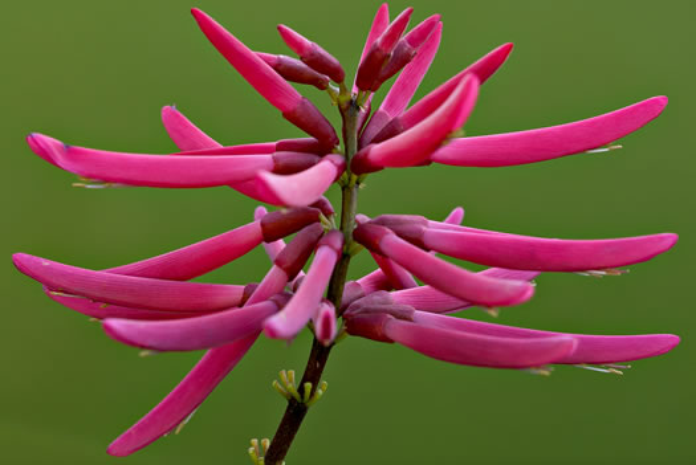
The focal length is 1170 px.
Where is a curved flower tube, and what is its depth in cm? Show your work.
Position in the image: (548, 139)
Edge pixels: (431, 160), (662, 110)
Size in the image = √((662 - 431)² + (160 - 110)²) = 236 px
True size ≈ 3.8 cm
Depth = focal length · true size / size in the image = 1170 · 3.8 / 236 = 18.8 cm
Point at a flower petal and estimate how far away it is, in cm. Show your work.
Position in the image: (583, 341)
Edge pixels: (414, 319), (671, 349)
Size in the image = √((671 - 414)² + (349 - 319)²) = 259 px
True size ≈ 4.3 cm
Depth = focal length · true size / size in the image = 1170 · 4.3 / 259 = 19.4 cm
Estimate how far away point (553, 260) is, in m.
0.179
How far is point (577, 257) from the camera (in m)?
0.178
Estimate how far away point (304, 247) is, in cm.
19.4
